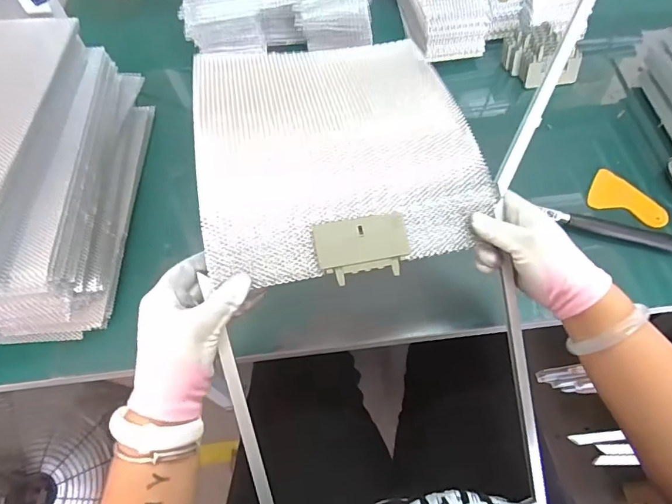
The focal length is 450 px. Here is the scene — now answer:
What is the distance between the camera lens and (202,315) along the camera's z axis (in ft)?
1.243

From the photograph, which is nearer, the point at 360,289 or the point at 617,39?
the point at 360,289

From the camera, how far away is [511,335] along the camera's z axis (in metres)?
0.445

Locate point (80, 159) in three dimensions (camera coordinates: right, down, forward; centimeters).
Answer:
(-28.0, -10.2, 51.3)

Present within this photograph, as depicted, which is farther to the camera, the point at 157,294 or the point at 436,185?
the point at 436,185

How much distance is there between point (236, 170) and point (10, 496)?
83.1cm

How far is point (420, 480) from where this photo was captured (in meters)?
0.640

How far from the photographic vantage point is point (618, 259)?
71.2 centimetres

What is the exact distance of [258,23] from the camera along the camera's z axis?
0.700 metres

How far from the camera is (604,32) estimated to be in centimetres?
123.0

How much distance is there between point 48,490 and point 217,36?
2.893ft

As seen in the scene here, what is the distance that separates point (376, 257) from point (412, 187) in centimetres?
7.9

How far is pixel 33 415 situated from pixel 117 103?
660 millimetres

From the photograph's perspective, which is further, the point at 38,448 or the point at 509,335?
the point at 38,448

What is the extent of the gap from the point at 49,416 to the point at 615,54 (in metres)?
1.637

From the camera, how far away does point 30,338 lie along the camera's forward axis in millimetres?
526

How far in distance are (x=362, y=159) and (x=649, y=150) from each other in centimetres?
50.5

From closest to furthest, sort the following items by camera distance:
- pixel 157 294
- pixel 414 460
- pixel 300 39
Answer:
1. pixel 157 294
2. pixel 414 460
3. pixel 300 39

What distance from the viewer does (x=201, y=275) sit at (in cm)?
39.2

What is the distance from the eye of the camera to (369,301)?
761 mm

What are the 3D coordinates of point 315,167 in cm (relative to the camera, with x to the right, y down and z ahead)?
(-2.0, -8.6, 45.9)

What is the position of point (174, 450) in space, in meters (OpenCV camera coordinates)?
(-0.129, 0.159, 0.367)

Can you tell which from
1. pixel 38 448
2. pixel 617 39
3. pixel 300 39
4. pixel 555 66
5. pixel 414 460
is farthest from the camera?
pixel 617 39
